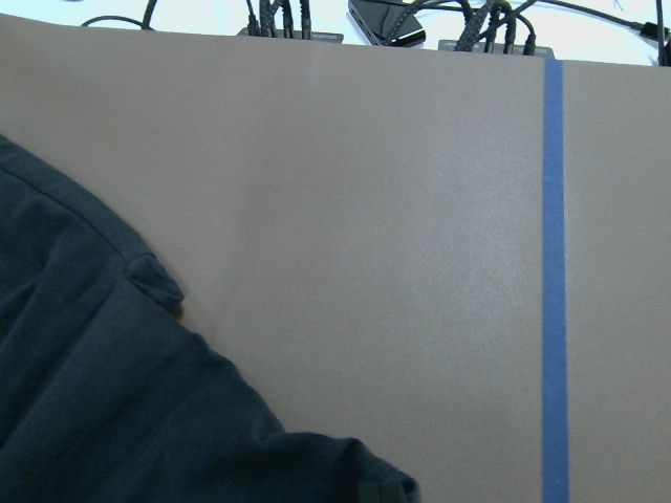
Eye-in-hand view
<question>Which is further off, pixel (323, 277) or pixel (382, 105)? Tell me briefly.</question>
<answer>Between pixel (323, 277) and pixel (382, 105), the object deeper in the scene is pixel (382, 105).</answer>
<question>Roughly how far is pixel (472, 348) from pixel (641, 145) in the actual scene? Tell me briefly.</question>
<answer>Measured point to point, pixel (472, 348) and pixel (641, 145) are 5.7 in apart.</answer>
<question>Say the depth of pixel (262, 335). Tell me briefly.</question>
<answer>Pixel (262, 335) lies at roughly 8.6 in from the camera.</answer>
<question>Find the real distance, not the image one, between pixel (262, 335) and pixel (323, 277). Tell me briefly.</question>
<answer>The vector from pixel (262, 335) to pixel (323, 277) has a length of 1.5 in.</answer>
